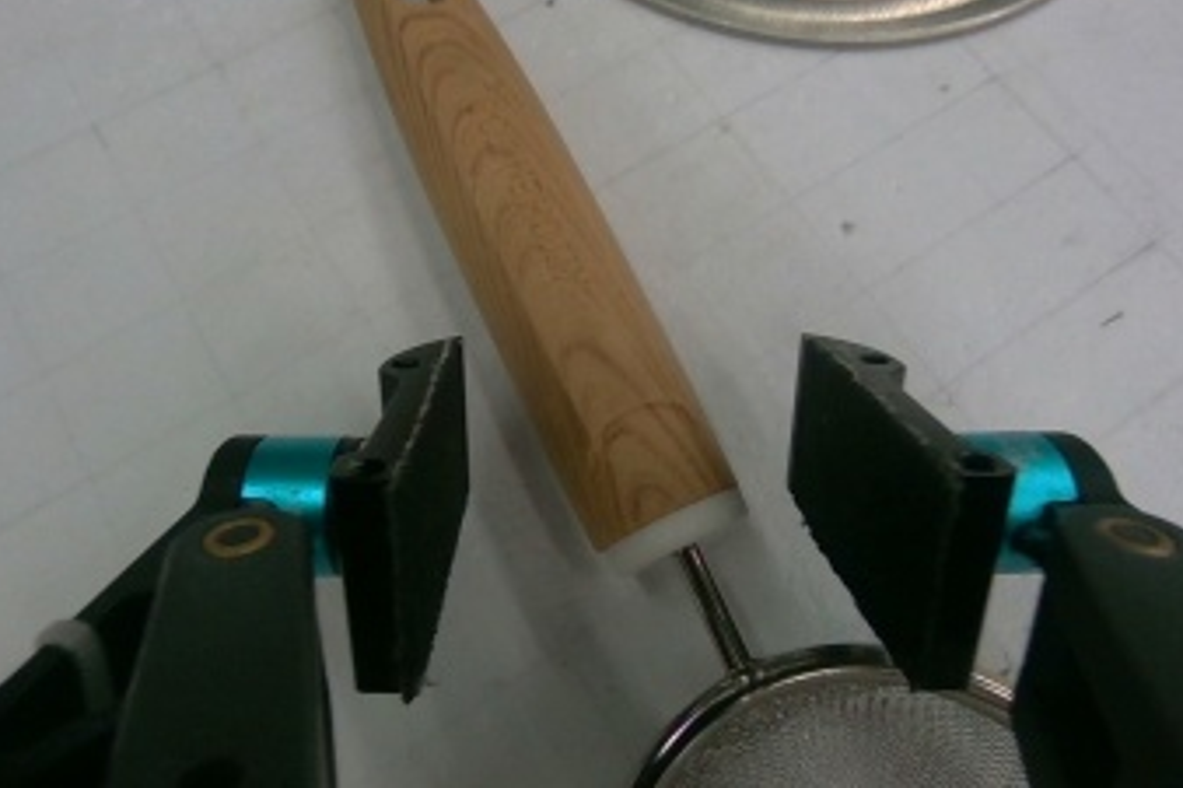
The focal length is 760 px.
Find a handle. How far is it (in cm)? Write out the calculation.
Location: (565, 309)
Endpoints: (462, 272), (595, 209)
Size in the image = sqrt((595 - 462)^2 + (272 - 209)^2) = 147 px
True size: about 2.1 cm
Distance = focal length * true size / size in the image = 760 * 2.1 / 147 = 10.9 cm
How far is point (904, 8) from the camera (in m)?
0.138
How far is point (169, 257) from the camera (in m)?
0.126
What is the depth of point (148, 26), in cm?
14.1
